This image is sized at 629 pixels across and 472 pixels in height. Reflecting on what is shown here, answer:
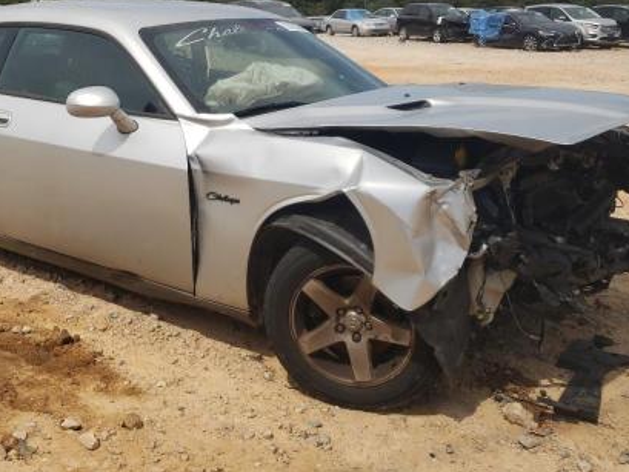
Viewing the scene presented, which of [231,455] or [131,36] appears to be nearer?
[231,455]

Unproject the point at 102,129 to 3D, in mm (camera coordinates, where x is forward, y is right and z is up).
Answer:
(3853, -1016, 508)

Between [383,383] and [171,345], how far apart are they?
3.95 ft

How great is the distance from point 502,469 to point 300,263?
3.55 feet

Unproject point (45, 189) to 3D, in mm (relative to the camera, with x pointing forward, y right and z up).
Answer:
(4105, -1376, 235)

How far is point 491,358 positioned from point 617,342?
0.72m

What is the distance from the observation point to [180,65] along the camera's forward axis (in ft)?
12.9

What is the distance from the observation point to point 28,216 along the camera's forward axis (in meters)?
4.27

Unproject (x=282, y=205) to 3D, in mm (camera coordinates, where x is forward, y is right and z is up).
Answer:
(3345, -133, 126)

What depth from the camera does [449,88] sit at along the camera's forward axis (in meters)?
4.24

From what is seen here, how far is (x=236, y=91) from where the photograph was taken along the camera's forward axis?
155 inches

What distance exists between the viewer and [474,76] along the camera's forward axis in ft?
59.6

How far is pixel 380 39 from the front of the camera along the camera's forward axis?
3704 cm

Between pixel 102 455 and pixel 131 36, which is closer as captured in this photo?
pixel 102 455

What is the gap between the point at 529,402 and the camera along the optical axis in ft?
11.7

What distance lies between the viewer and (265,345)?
406 centimetres

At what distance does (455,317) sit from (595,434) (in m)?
0.76

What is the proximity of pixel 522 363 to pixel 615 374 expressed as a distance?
41cm

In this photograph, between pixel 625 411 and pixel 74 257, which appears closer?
pixel 625 411

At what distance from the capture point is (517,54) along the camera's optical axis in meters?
26.1

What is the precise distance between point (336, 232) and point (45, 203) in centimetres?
175
